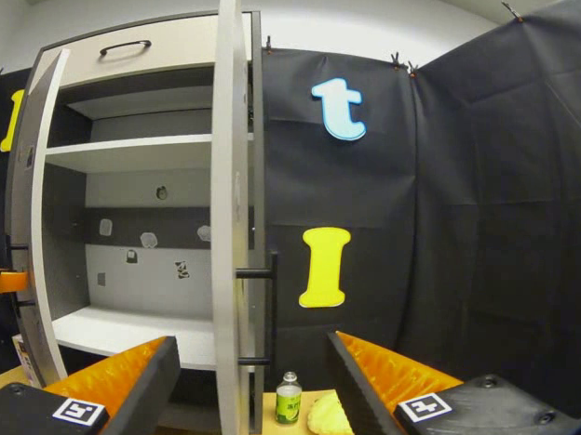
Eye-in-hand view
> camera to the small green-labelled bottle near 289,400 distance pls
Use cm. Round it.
Depth: 57 cm.
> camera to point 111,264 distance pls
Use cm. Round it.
Depth: 60 cm.
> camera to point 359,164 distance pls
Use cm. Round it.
Depth: 93 cm.
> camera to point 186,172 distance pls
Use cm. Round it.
Depth: 63 cm.
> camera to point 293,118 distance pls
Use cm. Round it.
Depth: 89 cm.
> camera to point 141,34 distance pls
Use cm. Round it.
Depth: 37 cm.
